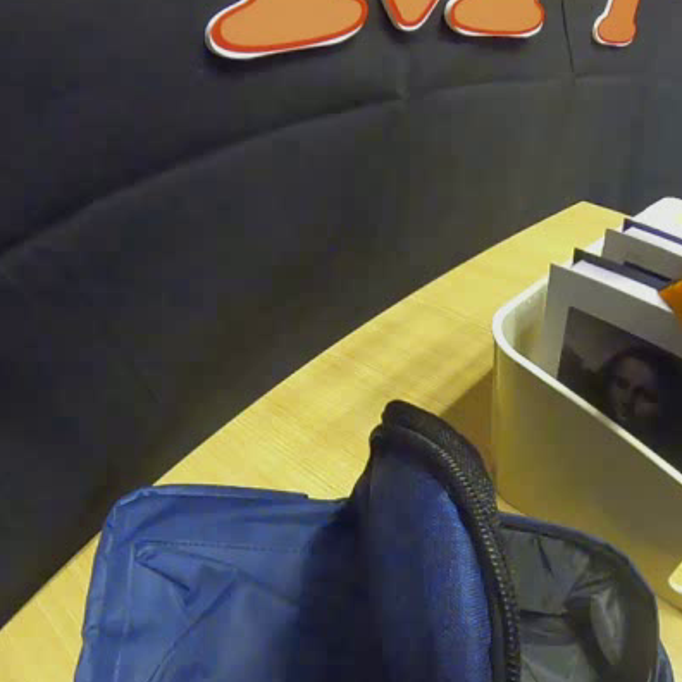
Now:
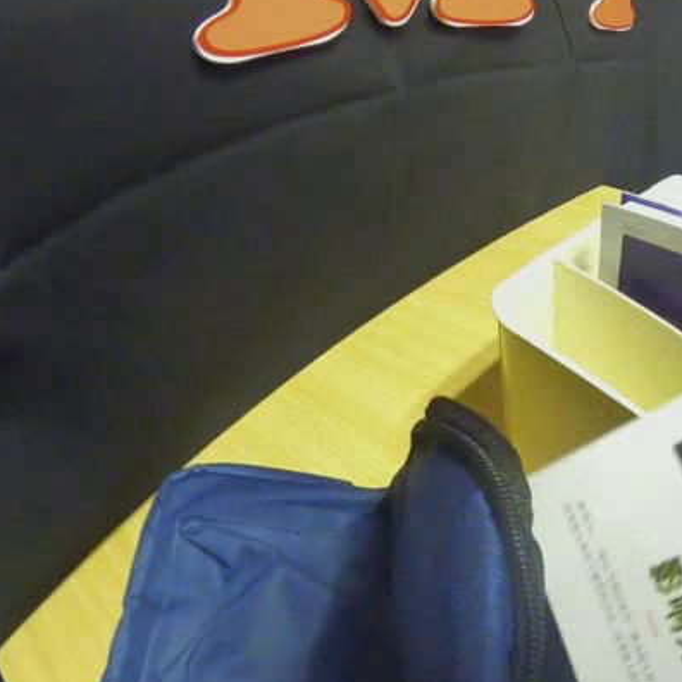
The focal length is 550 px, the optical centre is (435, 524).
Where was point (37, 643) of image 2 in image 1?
[4, 668]
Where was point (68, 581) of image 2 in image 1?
[34, 599]
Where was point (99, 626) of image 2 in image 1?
[66, 653]
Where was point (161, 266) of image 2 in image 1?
[143, 272]
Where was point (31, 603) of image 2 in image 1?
out of view
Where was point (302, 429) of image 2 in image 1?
[276, 445]
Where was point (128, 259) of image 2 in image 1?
[110, 264]
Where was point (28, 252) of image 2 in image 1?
[7, 252]
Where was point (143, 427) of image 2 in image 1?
[116, 442]
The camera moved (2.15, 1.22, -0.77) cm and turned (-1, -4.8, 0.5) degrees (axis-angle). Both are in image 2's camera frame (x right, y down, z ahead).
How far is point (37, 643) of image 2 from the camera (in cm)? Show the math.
Same point in image 1: (4, 668)
Lens distortion: too large to triangulate
Depth ≈ 41.7 cm
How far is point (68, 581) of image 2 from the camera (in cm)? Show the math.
Same point in image 1: (34, 599)
Lens distortion: too large to triangulate
Depth ≈ 43.6 cm
